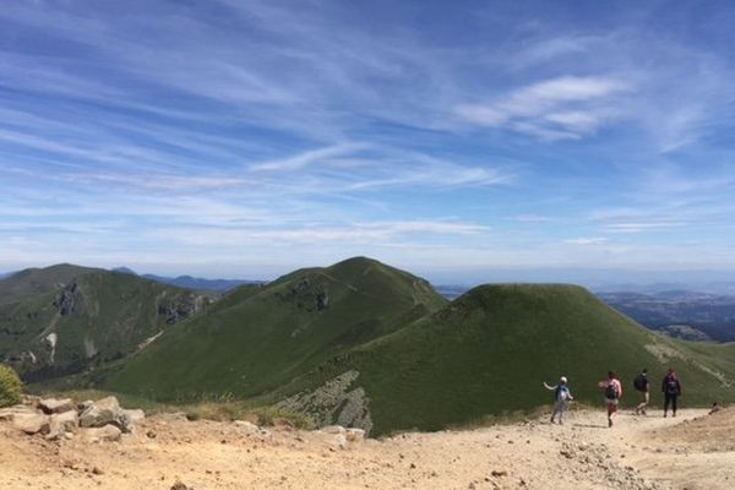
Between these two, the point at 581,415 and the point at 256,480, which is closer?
the point at 256,480

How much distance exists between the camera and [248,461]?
18.2 metres

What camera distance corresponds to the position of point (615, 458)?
1035 inches

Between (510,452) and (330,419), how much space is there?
2187 inches

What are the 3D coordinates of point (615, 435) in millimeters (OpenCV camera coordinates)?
(13186, 10126, 33188)

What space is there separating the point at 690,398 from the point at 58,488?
70.6 metres

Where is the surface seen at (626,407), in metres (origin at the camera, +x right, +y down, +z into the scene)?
(26.69, 16.72, 64.31)

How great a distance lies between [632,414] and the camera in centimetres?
4388

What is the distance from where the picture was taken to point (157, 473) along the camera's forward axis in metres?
15.9

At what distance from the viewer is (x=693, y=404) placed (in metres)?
66.4

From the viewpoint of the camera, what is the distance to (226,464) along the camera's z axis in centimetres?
1748

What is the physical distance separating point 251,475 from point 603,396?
64.9 metres

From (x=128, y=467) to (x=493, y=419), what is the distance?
145 ft

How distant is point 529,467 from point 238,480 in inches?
474

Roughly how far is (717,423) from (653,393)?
40231 millimetres

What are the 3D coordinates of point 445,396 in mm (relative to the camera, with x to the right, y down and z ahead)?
(9905, 19264, 79500)

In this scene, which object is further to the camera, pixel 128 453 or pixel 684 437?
pixel 684 437

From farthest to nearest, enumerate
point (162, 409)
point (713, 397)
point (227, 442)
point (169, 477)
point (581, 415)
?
point (713, 397), point (581, 415), point (162, 409), point (227, 442), point (169, 477)

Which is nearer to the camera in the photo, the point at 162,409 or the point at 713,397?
the point at 162,409

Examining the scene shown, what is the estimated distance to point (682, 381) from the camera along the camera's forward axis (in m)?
74.4

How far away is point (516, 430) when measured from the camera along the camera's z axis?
34031 mm

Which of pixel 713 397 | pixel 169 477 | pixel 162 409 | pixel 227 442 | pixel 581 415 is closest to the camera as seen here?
pixel 169 477

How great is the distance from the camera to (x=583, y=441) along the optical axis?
30344mm
